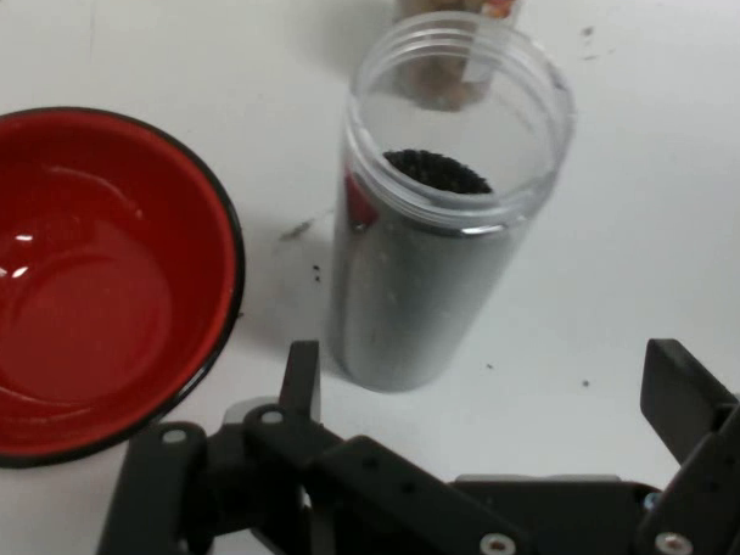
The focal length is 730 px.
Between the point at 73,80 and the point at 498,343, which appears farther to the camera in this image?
the point at 73,80

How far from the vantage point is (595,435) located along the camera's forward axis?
0.347 metres

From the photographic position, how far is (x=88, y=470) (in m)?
0.321

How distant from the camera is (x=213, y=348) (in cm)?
28.6

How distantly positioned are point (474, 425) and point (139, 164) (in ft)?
0.638

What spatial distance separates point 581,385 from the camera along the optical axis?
0.356 meters

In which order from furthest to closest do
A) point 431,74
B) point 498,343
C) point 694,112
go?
point 694,112 → point 498,343 → point 431,74

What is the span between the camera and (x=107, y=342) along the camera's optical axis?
340mm

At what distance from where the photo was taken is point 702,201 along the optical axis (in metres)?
0.405

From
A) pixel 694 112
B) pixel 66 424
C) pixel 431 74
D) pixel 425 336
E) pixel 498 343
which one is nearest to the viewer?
pixel 431 74

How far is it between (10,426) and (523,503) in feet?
0.796

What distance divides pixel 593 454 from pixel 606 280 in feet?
0.298

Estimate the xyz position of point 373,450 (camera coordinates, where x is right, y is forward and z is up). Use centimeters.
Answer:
(0.0, 11.9, -2.8)

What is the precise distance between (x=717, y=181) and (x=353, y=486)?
367mm

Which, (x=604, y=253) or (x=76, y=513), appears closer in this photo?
(x=76, y=513)

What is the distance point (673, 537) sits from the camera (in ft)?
0.322

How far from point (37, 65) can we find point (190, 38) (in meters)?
0.084

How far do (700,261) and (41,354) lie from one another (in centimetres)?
32.8

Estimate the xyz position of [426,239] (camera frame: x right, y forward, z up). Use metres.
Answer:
(0.016, 0.203, 0.011)

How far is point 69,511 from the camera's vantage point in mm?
314

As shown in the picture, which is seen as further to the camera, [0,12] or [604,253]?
[0,12]

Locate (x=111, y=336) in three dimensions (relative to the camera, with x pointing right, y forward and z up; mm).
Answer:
(-119, 341, -27)

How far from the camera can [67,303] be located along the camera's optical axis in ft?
1.130
